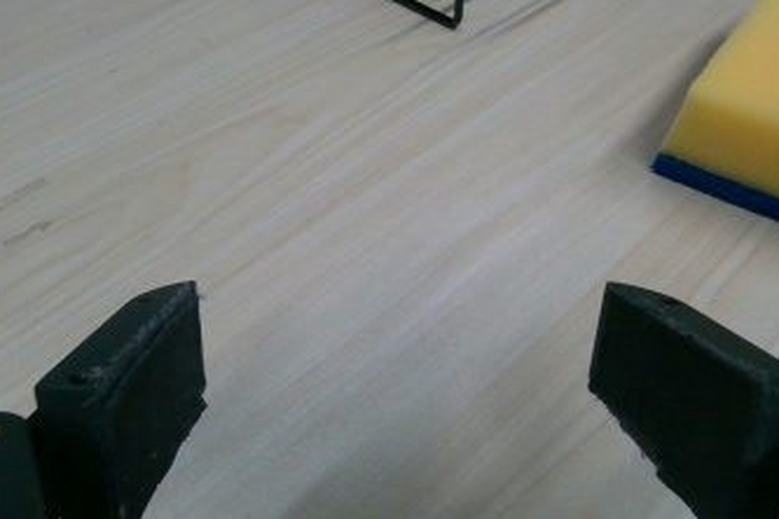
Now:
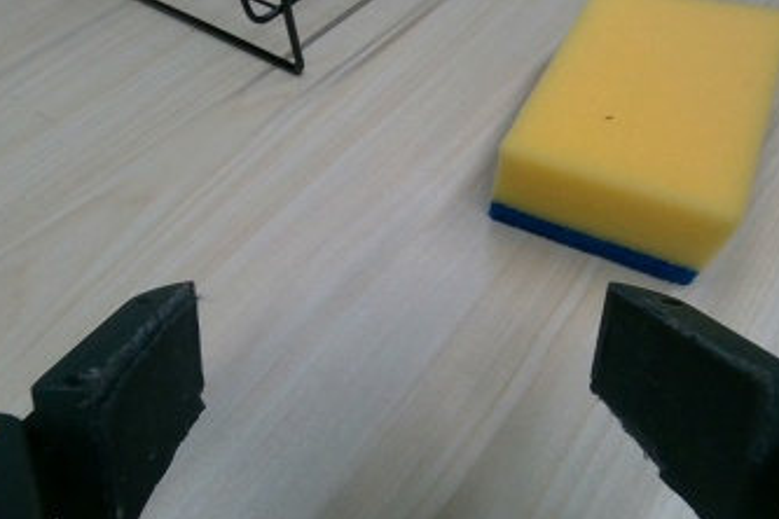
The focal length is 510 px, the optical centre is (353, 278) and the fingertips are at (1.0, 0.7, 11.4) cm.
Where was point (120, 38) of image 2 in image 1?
out of view
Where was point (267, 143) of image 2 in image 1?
[422, 85]
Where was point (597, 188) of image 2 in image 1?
out of view
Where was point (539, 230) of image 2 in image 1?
[706, 187]
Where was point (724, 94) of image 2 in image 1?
out of view
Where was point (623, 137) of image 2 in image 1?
out of view
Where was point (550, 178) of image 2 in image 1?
[740, 126]
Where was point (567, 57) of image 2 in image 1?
[762, 16]
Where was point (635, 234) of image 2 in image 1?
out of view
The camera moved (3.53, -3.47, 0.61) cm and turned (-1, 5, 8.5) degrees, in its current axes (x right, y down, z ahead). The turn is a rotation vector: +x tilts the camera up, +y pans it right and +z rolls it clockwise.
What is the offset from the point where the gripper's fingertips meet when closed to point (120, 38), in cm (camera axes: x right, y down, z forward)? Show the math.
Match in image 1: out of view, so can't triangulate
Depth by eye ≈ 28.1 cm
Right of the camera ≈ -13.0 cm
Down from the camera ≈ -13.4 cm
From the fingertips = (right, down, depth) - fingertips = (-13.0, -13.4, 28.1) - (1.0, 0.7, 11.4) = (-14.0, -14.1, 16.7) cm
Between the fingers? no
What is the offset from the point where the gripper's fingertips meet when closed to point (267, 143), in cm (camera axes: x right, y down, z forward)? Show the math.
Match in image 1: (422, 85)
Lens distortion: small
Without the rotation = (422, 85) rotated by (1, -5, -8.5) degrees = (348, 71)
Shift in x = 348 - 267 = 81 px
Pixels from centre = 348 - 353 = -5 px
Depth = (focal length * move right - pixels from centre * move ahead) / shift = (510 * 3.53 - (-5) * 0.61) / 81 = (1800.3 - (-3.05)) / 81 = 1803.35 / 81 = 22.3 cm
Right of the camera = (x - centre x) * depth / focal length = (267 - 353) * 22.3 / 510 = -3.8 cm
Down from the camera = (y - centre y) * depth / focal length = (143 - 278) * 22.3 / 510 = -5.9 cm
From the fingertips = (right, down, depth) - fingertips = (-3.8, -5.9, 22.3) - (1.0, 0.7, 11.4) = (-4.8, -6.6, 10.9) cm
Between the fingers? no
